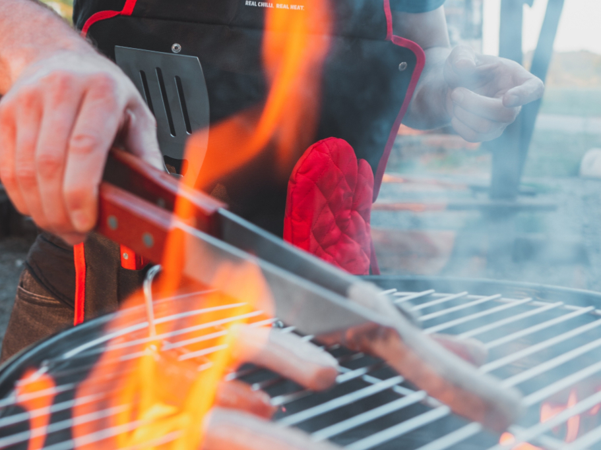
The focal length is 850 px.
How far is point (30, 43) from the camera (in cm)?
62.6
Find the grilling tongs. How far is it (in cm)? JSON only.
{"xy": [283, 281], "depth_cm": 52.0}
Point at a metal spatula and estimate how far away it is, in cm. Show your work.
Pixel: (171, 103)
Edges: (150, 52), (198, 172)
Size in pixels = sqrt((198 - 150)^2 + (172 - 52)^2) = 129 px
Real size ≈ 13.3 cm
Depth = focal length * real size / size in pixels = 850 * 13.3 / 129 = 87.6 cm
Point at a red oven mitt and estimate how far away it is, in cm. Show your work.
Pixel: (331, 206)
Edges: (322, 140), (344, 269)
Size in pixels = sqrt((344 - 322)^2 + (269 - 140)^2) = 131 px
Real size ≈ 14.3 cm
Depth = focal length * real size / size in pixels = 850 * 14.3 / 131 = 92.8 cm
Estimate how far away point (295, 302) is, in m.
0.519
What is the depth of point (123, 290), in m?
0.849
